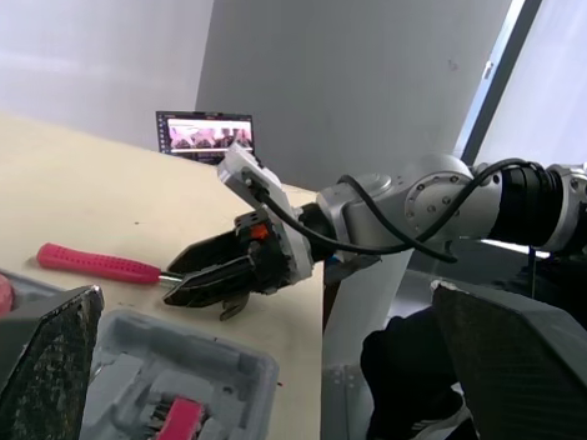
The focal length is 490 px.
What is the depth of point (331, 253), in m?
0.38
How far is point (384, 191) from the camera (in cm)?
36.0
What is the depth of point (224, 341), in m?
0.31
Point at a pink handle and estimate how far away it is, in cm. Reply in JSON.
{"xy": [53, 256], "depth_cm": 38.6}
